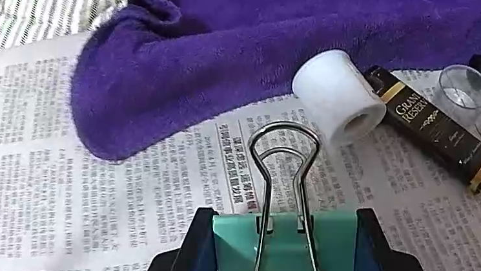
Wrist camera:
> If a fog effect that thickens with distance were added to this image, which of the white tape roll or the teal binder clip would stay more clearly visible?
the teal binder clip
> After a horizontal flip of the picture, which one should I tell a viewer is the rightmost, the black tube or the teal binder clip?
the teal binder clip
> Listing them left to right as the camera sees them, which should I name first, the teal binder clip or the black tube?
the teal binder clip
